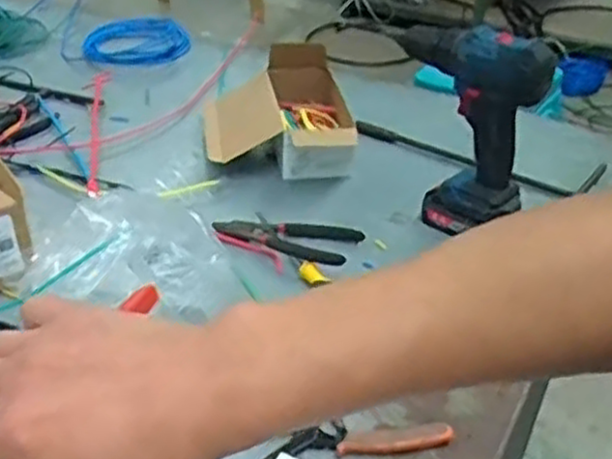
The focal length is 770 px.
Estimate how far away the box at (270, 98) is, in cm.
97.9
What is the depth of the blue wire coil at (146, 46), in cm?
128.4
